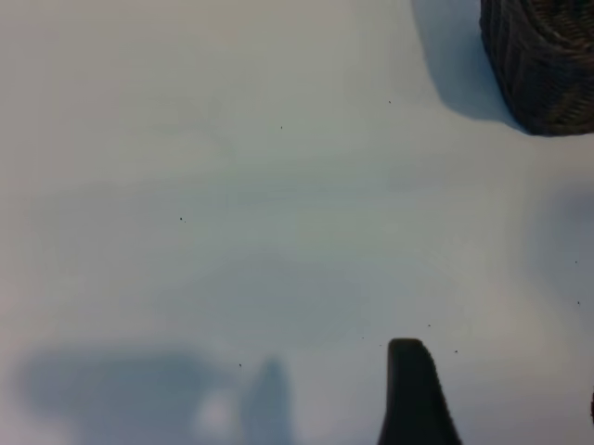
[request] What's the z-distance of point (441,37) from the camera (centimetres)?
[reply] 31.4 cm
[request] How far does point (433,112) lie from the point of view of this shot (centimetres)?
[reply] 28.7 cm
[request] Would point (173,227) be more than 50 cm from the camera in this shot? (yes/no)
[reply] No
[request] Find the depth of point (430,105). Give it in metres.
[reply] 0.289 m
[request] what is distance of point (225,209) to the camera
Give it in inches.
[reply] 10.0 in
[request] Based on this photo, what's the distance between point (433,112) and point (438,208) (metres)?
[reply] 0.064 m
